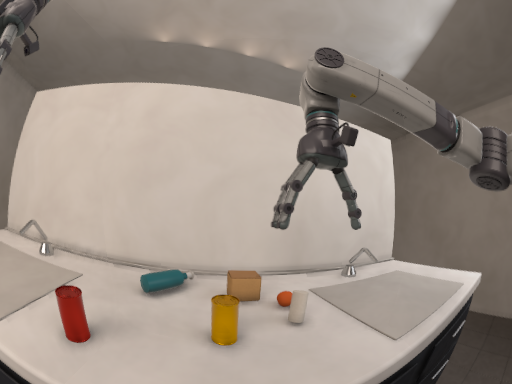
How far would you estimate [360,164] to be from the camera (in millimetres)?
1104

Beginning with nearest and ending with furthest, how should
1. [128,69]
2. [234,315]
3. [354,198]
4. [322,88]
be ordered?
[322,88]
[354,198]
[234,315]
[128,69]

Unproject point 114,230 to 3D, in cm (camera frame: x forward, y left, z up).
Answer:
(70.8, 63.5, -17.3)

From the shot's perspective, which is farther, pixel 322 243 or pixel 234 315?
pixel 322 243

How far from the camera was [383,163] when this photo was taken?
1.18m

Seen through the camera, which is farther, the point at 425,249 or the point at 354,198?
the point at 425,249

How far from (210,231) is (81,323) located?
0.65 meters

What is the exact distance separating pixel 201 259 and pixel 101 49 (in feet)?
7.19

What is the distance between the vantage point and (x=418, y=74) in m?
1.24

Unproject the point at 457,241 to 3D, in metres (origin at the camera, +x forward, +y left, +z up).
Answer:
(1.518, -2.629, -0.646)

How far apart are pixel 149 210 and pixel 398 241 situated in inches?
133.82

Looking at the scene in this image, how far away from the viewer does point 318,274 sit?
87.8 cm

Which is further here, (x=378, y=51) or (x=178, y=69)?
(x=178, y=69)

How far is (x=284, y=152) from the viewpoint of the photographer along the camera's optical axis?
96.3 cm

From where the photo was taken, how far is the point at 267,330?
0.38 metres

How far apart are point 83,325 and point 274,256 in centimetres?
81.0

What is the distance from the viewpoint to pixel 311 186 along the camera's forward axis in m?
0.99

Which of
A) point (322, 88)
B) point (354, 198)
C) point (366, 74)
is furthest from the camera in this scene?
point (354, 198)

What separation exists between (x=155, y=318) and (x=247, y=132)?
0.84 meters

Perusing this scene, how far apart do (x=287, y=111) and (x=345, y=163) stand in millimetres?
804

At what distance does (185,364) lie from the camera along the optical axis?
0.753 feet

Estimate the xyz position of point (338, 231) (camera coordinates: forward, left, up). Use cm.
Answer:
(100.8, -45.9, -22.0)

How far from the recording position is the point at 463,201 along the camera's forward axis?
1504mm
